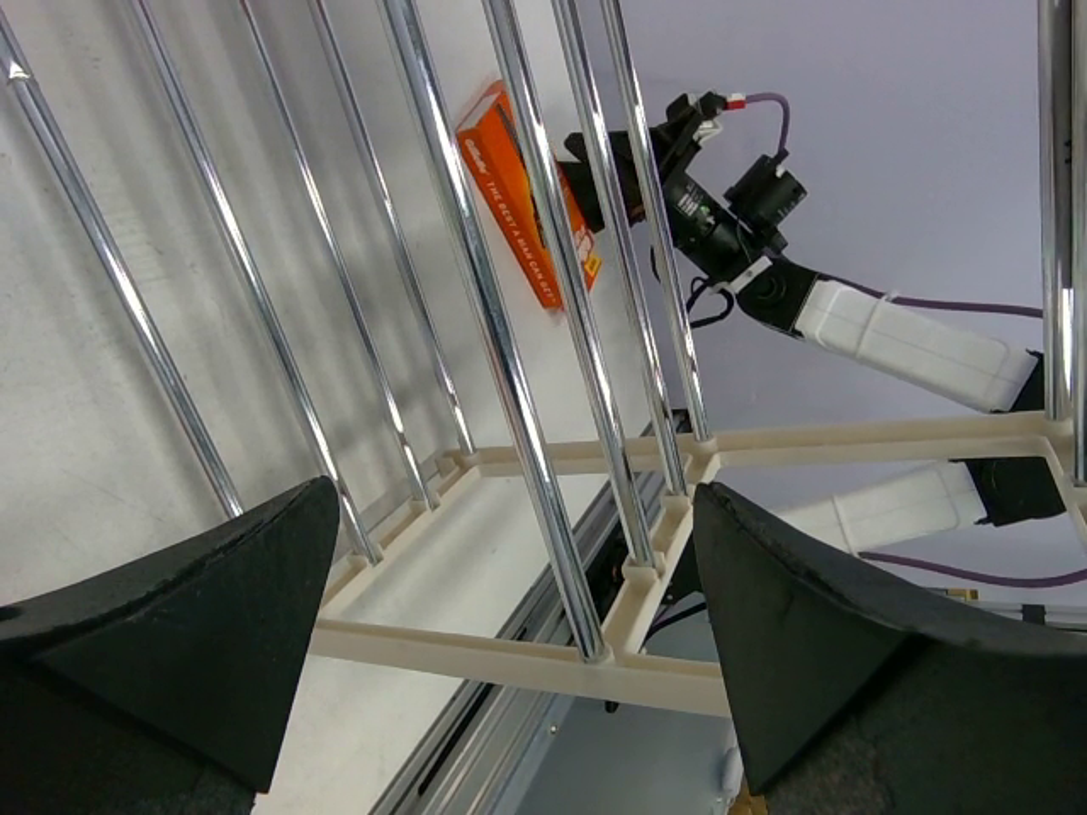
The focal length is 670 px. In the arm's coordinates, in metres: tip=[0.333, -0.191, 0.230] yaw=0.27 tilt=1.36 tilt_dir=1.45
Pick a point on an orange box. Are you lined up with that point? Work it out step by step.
Orange box: at (488, 148)
Where the gripper would land, going straight down: (50, 522)
Offset right in the image: about 0.240 m
Offset up in the image: about 0.304 m
Image right, in the arm's axes = (cos(yaw), sin(yaw)) = (cos(0.27), sin(0.27)) = (0.964, 0.267)
Image up, in the arm's axes = (-sin(yaw), cos(yaw)) = (-0.267, 0.964)
Move = offset right * image right + offset up * image up = 0.240 * (0.964, 0.267) + 0.304 * (-0.267, 0.964) = (0.150, 0.357) m
Goal = tip + move = (0.333, -0.191) + (0.150, 0.357) = (0.483, 0.166) m
Length of the move = sqrt(0.150^2 + 0.357^2) = 0.387 m
Lined up (within 0.02 m)? 0.387 >= 0.02, so no
